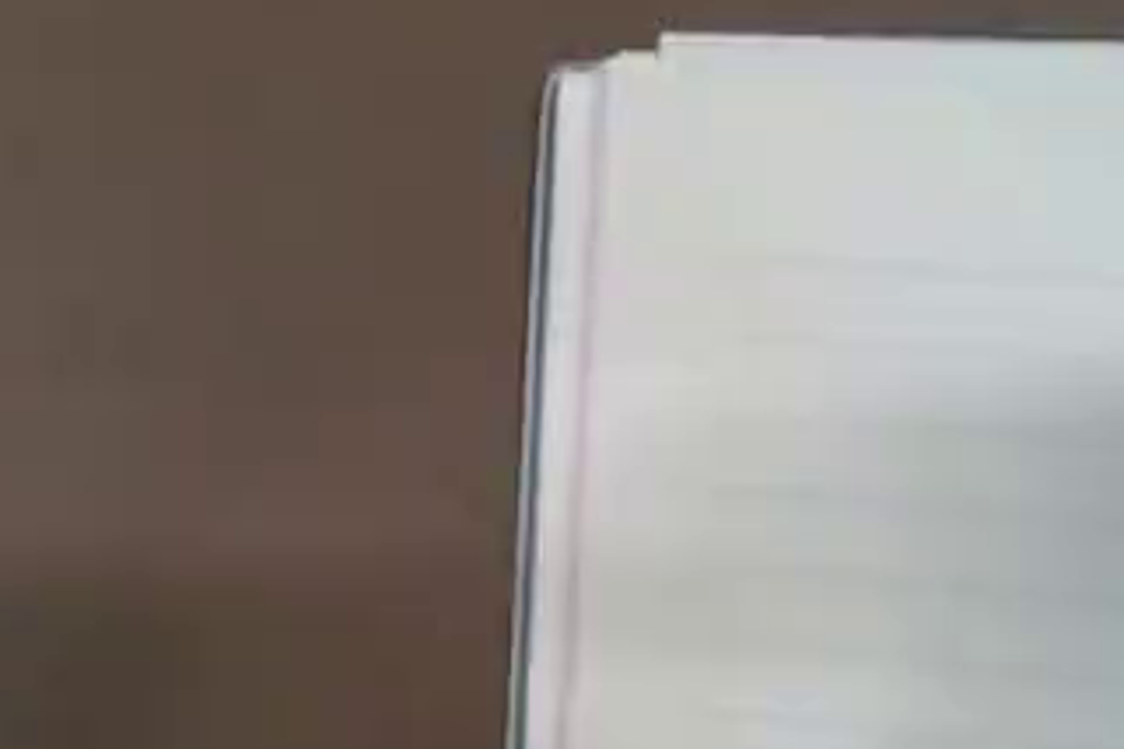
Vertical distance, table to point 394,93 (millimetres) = 0
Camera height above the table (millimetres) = 151
